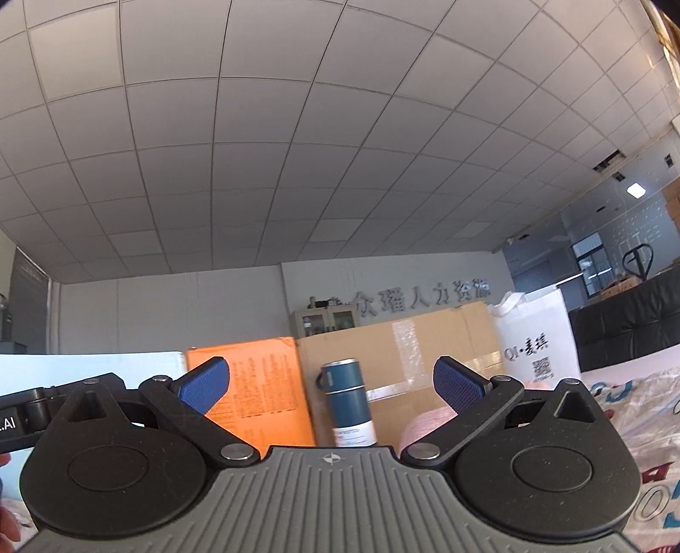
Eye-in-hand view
**Looking at this photo, is the spot at pixel [511, 140] or the spot at pixel [422, 215] farther from where the picture was taken?**
spot at pixel [422, 215]

**Judge whether the spot at pixel [314, 221] lies more than 2.1 metres away from the camera.**
Yes.

**the camera and the spot at pixel [123, 461] more than 0.03 metres apart?**
Yes.

**Report the depth value at the spot at pixel [477, 253]. Report lengths in m. Digits only.**
5.28

**What distance is the spot at pixel [74, 303] from the camera at in m? Digits only.**
3.11

**how about the spot at pixel [466, 294], is it farther than 3 metres from the camera**
Yes.

